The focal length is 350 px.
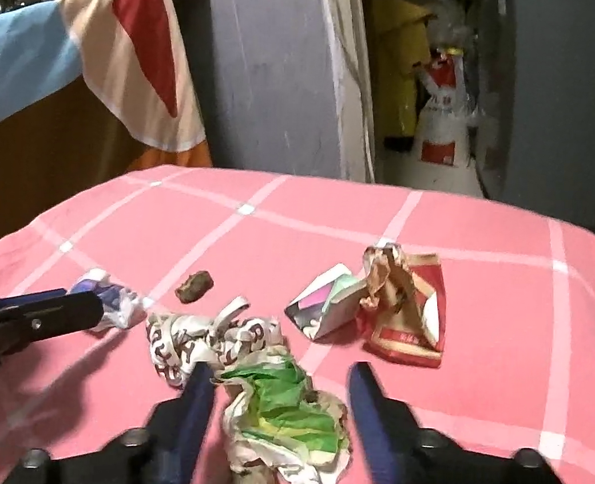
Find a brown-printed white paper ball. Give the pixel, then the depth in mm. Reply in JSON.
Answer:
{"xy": [201, 342], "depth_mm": 136}

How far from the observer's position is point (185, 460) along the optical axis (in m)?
0.072

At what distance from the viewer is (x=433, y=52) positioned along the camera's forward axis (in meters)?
1.255

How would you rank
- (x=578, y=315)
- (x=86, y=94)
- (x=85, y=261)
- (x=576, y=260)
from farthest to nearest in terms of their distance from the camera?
(x=86, y=94), (x=85, y=261), (x=576, y=260), (x=578, y=315)

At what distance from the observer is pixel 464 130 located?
131.2 centimetres

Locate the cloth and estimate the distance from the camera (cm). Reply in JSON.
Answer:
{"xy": [510, 327], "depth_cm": 13.0}

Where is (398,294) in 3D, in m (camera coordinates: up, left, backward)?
(-0.019, -0.037, -0.125)

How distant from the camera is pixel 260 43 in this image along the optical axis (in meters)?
0.553

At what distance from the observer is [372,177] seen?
25.67 inches

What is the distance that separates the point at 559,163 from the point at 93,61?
1.054 m

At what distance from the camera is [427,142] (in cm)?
139.3

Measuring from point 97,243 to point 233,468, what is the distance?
0.205m

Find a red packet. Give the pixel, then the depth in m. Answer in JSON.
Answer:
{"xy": [407, 316], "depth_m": 0.128}

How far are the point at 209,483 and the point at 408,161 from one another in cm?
151.1

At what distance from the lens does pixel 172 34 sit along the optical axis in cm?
43.9

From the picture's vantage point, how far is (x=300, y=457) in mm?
97

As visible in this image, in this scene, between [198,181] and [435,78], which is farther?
[435,78]

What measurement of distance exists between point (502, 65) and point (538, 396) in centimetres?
102.3

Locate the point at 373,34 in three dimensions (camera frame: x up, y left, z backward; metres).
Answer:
(0.850, -0.315, -1.235)

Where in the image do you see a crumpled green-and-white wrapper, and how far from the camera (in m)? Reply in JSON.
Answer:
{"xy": [286, 413], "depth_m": 0.103}

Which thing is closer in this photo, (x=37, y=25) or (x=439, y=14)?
(x=37, y=25)

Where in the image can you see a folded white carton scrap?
(326, 302)
